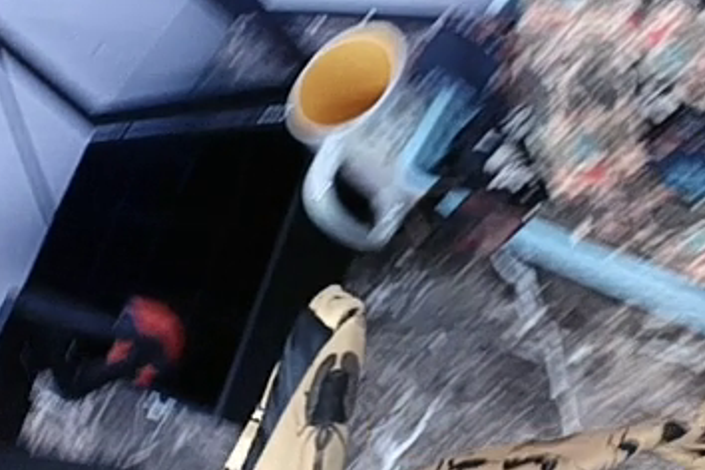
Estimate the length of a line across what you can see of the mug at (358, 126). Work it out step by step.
Physical size ~ 15.3 cm
Endpoints: (339, 34), (384, 246)
Size in pixels = sqrt((384 - 339)**2 + (246 - 34)**2) = 217 px
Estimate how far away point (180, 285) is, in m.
0.573
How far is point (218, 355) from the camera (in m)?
0.509
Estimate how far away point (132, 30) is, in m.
0.758
